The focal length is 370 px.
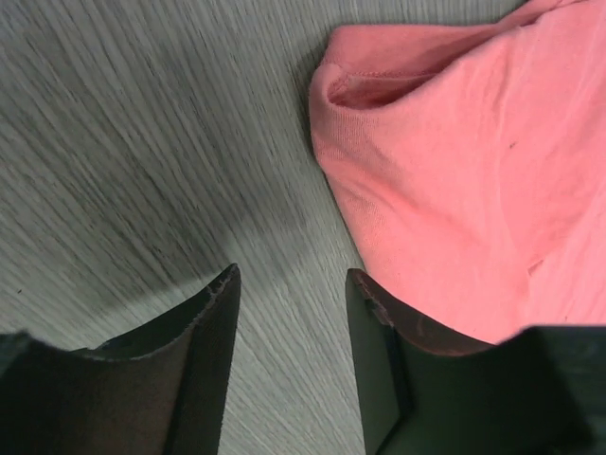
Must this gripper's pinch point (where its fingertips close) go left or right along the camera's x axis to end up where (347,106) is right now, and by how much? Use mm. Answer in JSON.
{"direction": "right", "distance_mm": 21}

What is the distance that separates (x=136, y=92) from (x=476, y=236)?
0.210m

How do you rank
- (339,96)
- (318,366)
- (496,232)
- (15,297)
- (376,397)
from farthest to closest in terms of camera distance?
(496,232) → (318,366) → (339,96) → (15,297) → (376,397)

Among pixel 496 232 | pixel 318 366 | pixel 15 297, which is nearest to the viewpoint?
pixel 15 297

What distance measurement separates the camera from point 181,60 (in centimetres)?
11.6

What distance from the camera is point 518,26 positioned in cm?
18.4

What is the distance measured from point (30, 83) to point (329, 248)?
129 mm

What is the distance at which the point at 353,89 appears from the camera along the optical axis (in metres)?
0.150

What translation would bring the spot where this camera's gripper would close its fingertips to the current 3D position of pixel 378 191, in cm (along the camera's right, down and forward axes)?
(3.7, -3.6, 2.1)

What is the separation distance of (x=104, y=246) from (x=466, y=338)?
113mm

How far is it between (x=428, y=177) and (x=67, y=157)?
150mm

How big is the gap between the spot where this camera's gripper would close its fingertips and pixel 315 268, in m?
0.033

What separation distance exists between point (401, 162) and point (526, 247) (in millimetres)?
197

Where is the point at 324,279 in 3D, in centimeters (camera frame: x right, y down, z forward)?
(1.0, 2.5, 18.7)

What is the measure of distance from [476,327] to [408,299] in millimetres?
120

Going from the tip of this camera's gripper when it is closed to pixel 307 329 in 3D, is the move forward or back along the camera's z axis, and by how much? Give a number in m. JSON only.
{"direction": "forward", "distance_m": 0.045}

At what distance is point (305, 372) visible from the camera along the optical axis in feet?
0.680

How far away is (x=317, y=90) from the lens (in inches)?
5.30

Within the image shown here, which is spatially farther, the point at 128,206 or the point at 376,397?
the point at 128,206

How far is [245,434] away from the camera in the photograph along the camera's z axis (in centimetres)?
20.0

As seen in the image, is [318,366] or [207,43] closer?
[207,43]

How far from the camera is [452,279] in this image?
9.67 inches

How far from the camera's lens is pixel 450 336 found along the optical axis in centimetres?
8.0

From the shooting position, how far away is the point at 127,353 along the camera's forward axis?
0.214 ft

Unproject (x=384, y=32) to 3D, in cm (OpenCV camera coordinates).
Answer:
(3.3, -7.9, 14.9)

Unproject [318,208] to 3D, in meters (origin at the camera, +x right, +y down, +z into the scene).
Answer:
(0.007, -0.010, 0.168)

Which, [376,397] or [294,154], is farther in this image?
[294,154]
